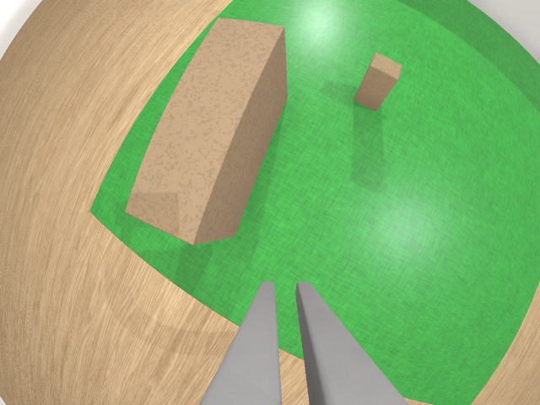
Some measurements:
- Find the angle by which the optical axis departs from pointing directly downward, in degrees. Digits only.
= 7
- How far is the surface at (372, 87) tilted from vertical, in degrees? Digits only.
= 0
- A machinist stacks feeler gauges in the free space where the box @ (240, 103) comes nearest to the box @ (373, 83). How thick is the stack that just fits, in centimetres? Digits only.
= 9.0
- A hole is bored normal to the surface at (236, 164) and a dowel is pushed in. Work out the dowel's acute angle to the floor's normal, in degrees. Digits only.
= 90
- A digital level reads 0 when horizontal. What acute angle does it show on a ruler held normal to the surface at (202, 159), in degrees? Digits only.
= 90
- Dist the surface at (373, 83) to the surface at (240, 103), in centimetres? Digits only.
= 17.3
